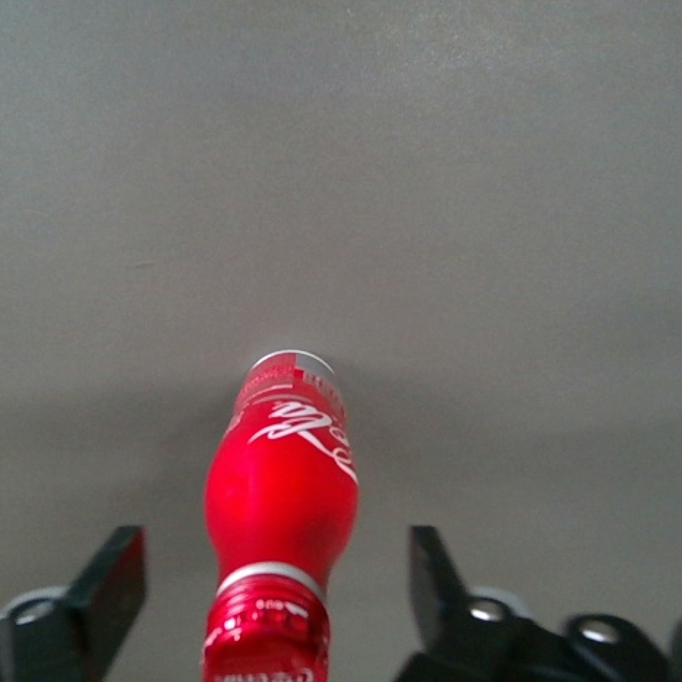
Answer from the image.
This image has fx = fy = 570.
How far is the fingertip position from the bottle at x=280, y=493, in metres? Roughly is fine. That's about 0.02 metres.
